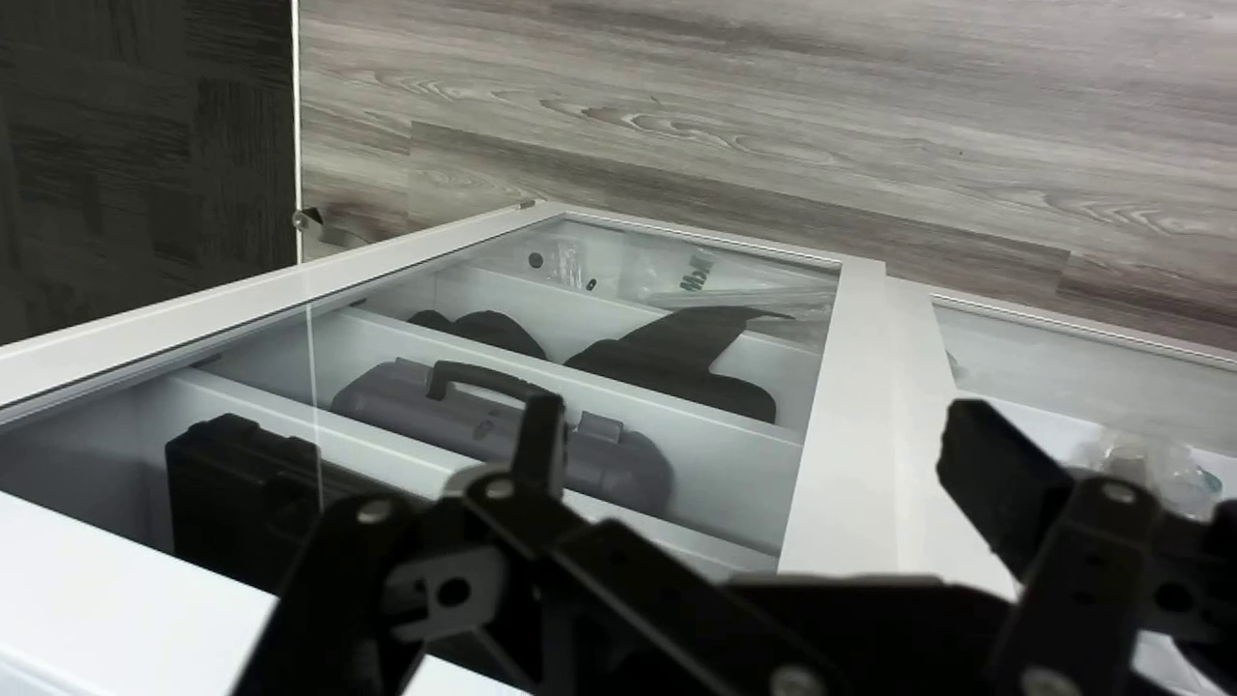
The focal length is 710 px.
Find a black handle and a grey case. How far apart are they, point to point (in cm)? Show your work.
Black handle: at (461, 373), depth ~ 70.0 cm
Grey case: at (406, 397), depth ~ 69.8 cm
Gap across the image ~ 5.9 cm
Depth gap = 70.0 - 69.8 = 0.2 cm
Total distance = sqrt(gap across the image**2 + depth gap**2) = sqrt(5.9**2 + 0.2**2) = 5.9 cm
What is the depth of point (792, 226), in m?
1.316
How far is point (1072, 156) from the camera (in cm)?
113.9
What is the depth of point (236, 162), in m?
1.679
